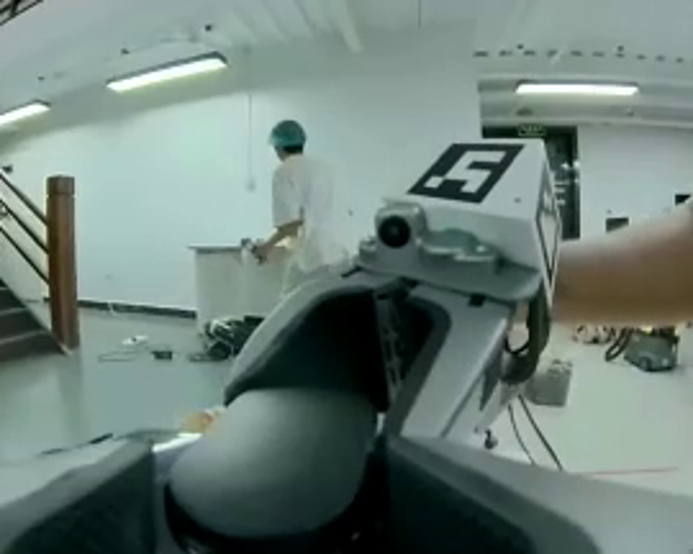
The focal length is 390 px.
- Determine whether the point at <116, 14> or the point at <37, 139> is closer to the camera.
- Of the point at <116, 14> and the point at <37, 139>, the camera is closer to the point at <116, 14>.
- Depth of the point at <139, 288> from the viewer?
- In this image, the depth of the point at <139, 288> is roughly 3.65m.
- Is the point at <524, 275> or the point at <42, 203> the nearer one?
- Measured from the camera, the closer of the point at <524, 275> and the point at <42, 203> is the point at <524, 275>.
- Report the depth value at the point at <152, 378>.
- Looking through the camera, the point at <152, 378> is about 2.01m away.
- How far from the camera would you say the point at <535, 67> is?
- The point at <535, 67> has a depth from the camera of 3.49m.
